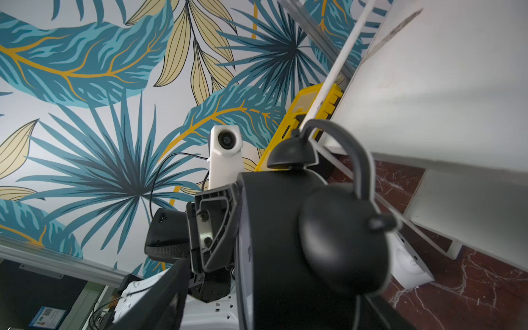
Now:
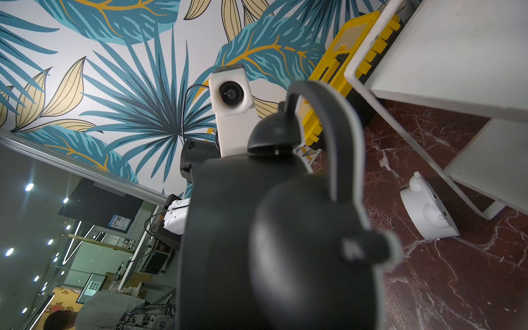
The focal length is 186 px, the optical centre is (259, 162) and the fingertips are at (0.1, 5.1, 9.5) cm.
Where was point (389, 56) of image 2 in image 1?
[336, 116]
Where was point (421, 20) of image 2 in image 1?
[356, 89]
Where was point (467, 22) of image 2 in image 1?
[389, 91]
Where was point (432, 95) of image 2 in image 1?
[376, 150]
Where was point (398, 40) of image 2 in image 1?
[341, 103]
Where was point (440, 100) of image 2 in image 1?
[383, 154]
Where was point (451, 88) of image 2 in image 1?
[391, 142]
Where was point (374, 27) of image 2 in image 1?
[319, 94]
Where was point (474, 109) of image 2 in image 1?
[412, 161]
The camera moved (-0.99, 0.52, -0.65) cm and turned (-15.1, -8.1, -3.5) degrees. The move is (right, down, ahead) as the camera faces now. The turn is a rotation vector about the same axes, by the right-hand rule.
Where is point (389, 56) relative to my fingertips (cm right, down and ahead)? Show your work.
In image 1: (336, 116)
Lens distortion: small
Without the rotation = (336, 116) rotated by (15.1, 8.1, 3.5) degrees = (385, 59)
Parallax in x = 385 - 389 = -4 px, too small to triangulate
Depth by eye ≈ 15.6 cm
Right of the camera ≈ 11.0 cm
Down from the camera ≈ -8.4 cm
Offset = (right, down, depth) - fingertips = (11.0, -8.4, 15.6) - (0.1, 5.1, 9.5) = (10.9, -13.5, 6.1) cm
Between the fingers? no
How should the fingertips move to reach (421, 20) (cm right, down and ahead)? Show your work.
In image 1: (356, 89)
Lens distortion: small
Without the rotation = (356, 89) rotated by (15.1, 8.1, 3.5) degrees = (420, 21)
Parallax in x = 420 - 421 = -1 px, too small to triangulate
Depth by eye ≈ 14.1 cm
Right of the camera ≈ 12.4 cm
Down from the camera ≈ -10.1 cm
Offset = (right, down, depth) - fingertips = (12.4, -10.1, 14.1) - (0.1, 5.1, 9.5) = (12.3, -15.2, 4.6) cm
Between the fingers? no
